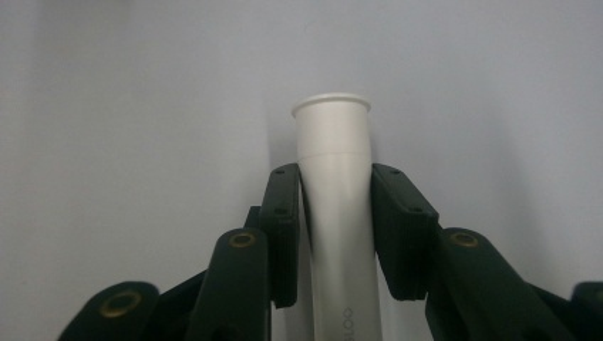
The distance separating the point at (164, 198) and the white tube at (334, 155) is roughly 7.4 cm.
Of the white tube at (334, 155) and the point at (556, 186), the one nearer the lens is the white tube at (334, 155).
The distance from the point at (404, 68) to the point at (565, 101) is 7.4 cm.
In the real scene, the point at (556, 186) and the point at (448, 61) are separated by 7.0 cm, point to point.
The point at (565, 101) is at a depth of 13.8 cm.
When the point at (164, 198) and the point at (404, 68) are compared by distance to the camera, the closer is the point at (164, 198).
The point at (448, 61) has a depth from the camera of 14.0 cm.
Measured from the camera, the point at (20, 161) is 11.9 cm away.
